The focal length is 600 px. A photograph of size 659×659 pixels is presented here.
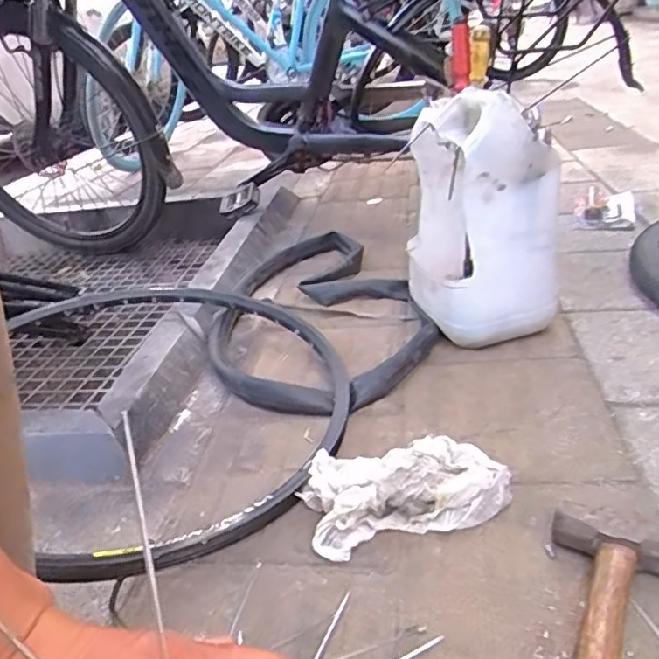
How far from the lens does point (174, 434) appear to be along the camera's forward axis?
2.605 feet

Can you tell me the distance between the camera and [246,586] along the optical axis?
1.869ft

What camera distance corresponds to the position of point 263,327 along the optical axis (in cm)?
104.6

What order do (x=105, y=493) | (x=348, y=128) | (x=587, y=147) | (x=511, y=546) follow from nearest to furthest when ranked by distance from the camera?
(x=511, y=546)
(x=105, y=493)
(x=348, y=128)
(x=587, y=147)

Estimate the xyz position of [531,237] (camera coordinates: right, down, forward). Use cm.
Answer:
(26.9, -12.2, 79.6)

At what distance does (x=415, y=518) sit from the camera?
602 mm

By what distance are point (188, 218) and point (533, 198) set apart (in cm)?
108.3

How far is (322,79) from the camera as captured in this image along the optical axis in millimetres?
1401

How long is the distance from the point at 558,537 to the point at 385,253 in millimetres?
760

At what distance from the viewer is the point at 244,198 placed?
4.779ft

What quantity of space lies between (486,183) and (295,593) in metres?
0.540

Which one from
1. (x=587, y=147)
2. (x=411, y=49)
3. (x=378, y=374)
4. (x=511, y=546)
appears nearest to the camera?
(x=511, y=546)

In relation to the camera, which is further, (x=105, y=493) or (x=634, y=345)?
(x=634, y=345)

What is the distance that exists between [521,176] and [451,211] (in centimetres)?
19.5

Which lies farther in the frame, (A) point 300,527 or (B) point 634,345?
(B) point 634,345

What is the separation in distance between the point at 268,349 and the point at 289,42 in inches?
72.21

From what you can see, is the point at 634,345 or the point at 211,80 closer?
the point at 634,345

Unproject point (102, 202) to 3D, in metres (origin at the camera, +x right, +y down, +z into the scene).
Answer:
(-0.632, -0.354, 1.671)

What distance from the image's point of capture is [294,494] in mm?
639

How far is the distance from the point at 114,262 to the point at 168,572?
1.186m

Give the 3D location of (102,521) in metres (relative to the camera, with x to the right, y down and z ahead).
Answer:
(-0.257, 0.218, 0.681)

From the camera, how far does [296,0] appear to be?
2408 millimetres

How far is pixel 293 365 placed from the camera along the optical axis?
0.910 metres
